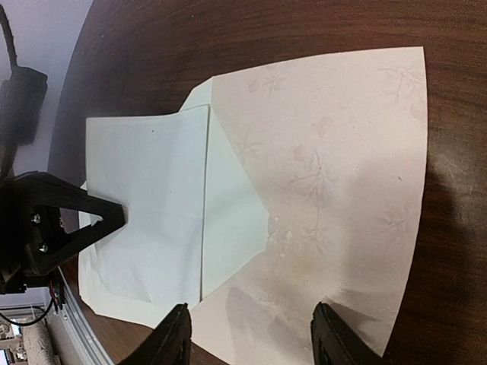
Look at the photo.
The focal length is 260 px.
compared to the envelope near <335, 167>, is the letter near <148, 205> closer to or farther from the camera?
farther
To reach the envelope near <335, 167>, which way would the letter near <148, 205> need to slide across the image, right or left?
right
Gripper should approach the envelope near <335, 167>. Up or down in the image?
up
